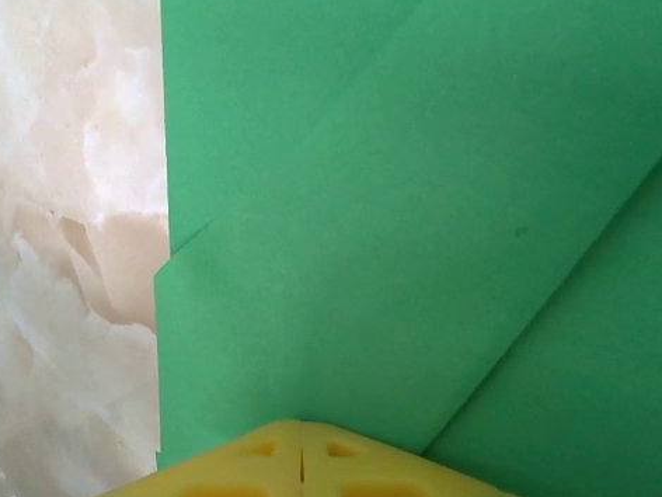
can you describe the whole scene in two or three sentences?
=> flat green sheets that look like paper overlap each other and fill most of the view, with diagonal edges running across them. a cream and pinkish marble-look surface shows along the left side. the yellow tips of the gripper poke in at the bottom.
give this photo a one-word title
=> overlap
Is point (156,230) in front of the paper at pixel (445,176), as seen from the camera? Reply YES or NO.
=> NO
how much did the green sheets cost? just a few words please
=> can't tell from the photo
